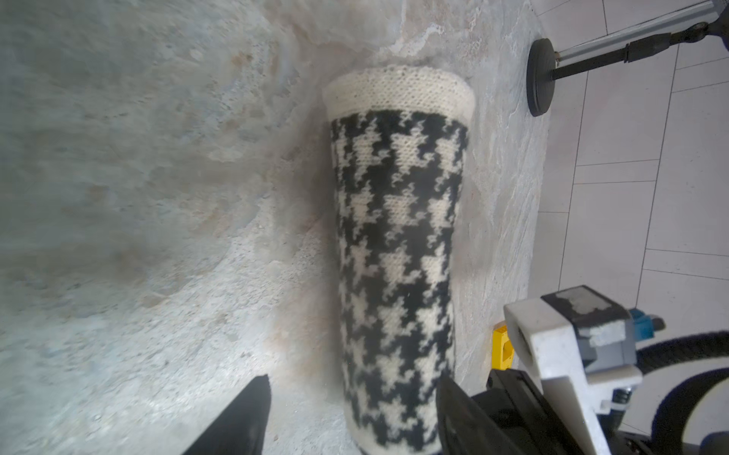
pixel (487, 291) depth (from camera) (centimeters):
40.1
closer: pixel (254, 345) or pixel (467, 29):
pixel (254, 345)
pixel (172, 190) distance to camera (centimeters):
12.2
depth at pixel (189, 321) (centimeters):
13.2
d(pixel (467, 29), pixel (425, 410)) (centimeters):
34.9
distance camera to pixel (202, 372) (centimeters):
13.8
